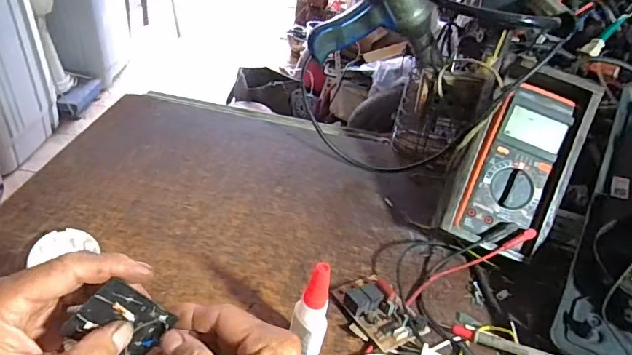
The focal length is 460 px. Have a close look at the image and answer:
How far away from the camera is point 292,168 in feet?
1.917

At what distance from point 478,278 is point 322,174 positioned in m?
0.219

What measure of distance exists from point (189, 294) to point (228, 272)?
0.140 feet

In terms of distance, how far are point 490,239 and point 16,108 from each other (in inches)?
74.35

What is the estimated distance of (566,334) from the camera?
422 millimetres

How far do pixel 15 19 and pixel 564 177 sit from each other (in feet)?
6.386

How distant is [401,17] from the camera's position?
1.826 ft

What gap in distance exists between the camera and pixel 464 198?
50.3 centimetres

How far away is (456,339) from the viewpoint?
43.1 centimetres

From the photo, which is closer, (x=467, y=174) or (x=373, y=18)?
(x=467, y=174)

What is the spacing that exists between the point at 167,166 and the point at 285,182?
147mm

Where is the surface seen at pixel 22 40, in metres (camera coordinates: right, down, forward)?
(-1.157, -0.541, 1.733)

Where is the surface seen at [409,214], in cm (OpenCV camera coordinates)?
(11.4, 4.6, 56.6)

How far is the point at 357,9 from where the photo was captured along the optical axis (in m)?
0.555

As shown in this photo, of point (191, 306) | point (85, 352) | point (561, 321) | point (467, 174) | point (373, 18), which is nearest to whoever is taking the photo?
point (85, 352)

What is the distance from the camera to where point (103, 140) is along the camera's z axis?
58.6 centimetres

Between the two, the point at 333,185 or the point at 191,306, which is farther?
the point at 333,185

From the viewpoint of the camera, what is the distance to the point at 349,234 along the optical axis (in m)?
0.514

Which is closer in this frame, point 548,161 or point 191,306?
point 191,306

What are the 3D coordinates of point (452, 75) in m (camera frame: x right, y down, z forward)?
(0.165, -0.124, 0.566)

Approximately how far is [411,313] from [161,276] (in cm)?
23.9

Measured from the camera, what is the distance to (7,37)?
1655 millimetres

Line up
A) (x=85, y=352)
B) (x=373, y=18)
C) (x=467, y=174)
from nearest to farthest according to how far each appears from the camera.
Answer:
(x=85, y=352) → (x=467, y=174) → (x=373, y=18)
